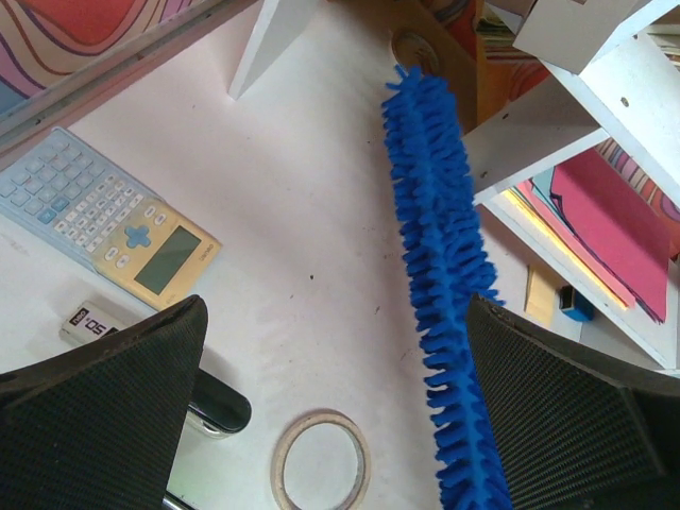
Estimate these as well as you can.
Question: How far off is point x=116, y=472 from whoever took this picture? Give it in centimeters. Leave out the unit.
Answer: 9.0

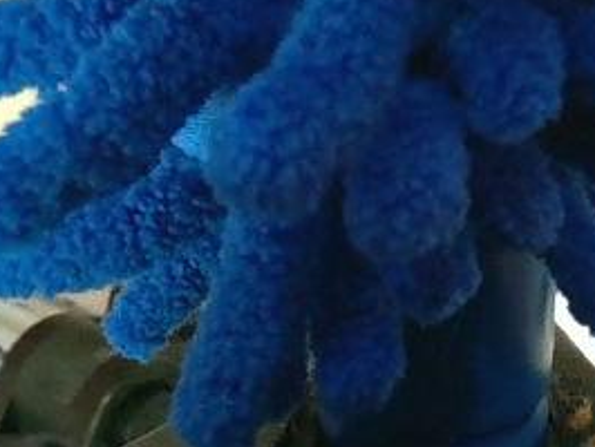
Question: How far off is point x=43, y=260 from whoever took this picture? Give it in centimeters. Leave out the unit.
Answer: 8.0

